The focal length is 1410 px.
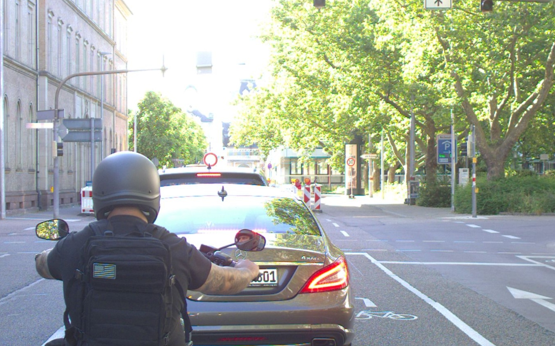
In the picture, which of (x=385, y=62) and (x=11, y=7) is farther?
(x=385, y=62)

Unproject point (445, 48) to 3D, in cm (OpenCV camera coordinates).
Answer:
(665, -490, 5575)

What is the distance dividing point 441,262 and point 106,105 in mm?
54872

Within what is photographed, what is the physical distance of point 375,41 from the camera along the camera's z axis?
227ft

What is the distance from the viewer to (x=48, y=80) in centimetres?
6033

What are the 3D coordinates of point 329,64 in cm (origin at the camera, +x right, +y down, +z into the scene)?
(285, -590, 7742)

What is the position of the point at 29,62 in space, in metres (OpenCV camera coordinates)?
(-9.65, -4.29, 54.69)

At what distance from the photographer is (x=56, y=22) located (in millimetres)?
60679

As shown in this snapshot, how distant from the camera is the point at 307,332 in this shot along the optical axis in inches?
381

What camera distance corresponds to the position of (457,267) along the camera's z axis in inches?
946

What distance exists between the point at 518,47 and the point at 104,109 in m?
28.1

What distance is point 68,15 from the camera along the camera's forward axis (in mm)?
64374

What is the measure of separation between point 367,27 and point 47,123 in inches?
903

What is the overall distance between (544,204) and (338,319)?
44751 millimetres

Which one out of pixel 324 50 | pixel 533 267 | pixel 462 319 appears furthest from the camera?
pixel 324 50

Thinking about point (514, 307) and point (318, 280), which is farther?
point (514, 307)

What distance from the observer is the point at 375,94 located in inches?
2847

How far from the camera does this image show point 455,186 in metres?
71.7

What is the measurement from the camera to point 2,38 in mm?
50637

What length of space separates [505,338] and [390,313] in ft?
7.50

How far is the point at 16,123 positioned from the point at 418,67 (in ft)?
61.6

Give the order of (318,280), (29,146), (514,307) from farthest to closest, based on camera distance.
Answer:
(29,146) → (514,307) → (318,280)
